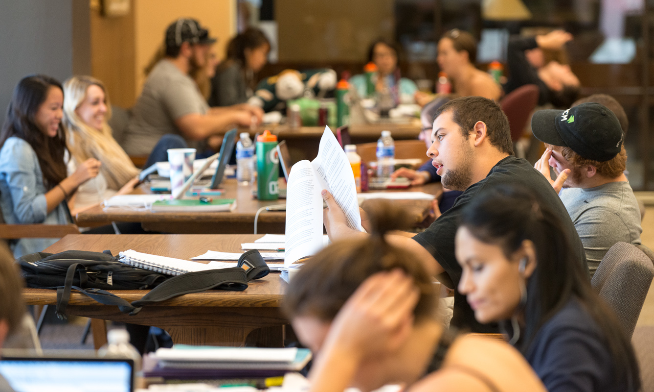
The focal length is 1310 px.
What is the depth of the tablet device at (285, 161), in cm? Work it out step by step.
Opposite edges: (278, 143), (288, 179)
Physical span ≈ 15.9 cm
Apparent span = √((288 - 278)² + (179 - 143)²) = 37 px
Depth = focal length × physical span / apparent span = 1310 × 15.9 / 37 = 562.9 cm
